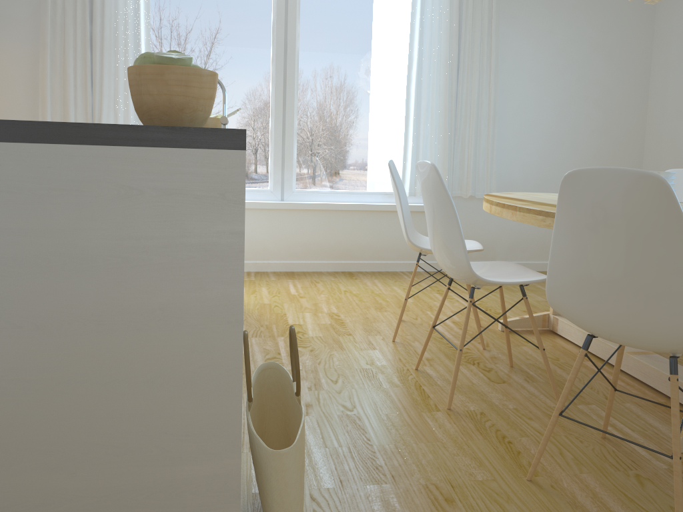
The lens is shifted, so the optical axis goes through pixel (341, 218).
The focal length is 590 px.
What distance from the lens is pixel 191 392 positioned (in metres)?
1.15

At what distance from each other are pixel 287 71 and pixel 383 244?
60.9 inches

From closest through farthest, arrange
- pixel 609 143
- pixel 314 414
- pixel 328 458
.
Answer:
pixel 328 458, pixel 314 414, pixel 609 143

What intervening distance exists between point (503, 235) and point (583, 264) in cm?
347

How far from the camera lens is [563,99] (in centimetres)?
487

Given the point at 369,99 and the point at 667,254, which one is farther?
the point at 369,99

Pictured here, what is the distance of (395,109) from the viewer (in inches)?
186

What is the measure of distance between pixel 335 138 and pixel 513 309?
6.31 ft

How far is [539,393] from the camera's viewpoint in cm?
234

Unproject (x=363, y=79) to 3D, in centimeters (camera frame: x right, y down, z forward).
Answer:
(18, -110, 466)

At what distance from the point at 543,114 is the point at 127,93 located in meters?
3.25

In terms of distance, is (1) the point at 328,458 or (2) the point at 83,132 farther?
(1) the point at 328,458

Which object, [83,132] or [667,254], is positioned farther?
[667,254]

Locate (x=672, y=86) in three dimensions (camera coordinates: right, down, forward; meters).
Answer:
(2.65, -1.06, 4.72)

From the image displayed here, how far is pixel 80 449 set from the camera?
1122 mm

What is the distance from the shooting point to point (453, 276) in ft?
7.40

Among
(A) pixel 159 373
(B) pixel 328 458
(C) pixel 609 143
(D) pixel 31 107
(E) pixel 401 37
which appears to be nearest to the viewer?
(A) pixel 159 373

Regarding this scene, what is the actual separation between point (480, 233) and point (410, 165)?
0.85m

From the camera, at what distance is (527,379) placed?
2.48 meters

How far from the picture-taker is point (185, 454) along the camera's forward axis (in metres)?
1.16

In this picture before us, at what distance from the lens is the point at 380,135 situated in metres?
4.73

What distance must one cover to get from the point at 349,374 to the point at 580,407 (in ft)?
2.96

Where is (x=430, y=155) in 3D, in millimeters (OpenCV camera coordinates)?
(696, -498, 4612)
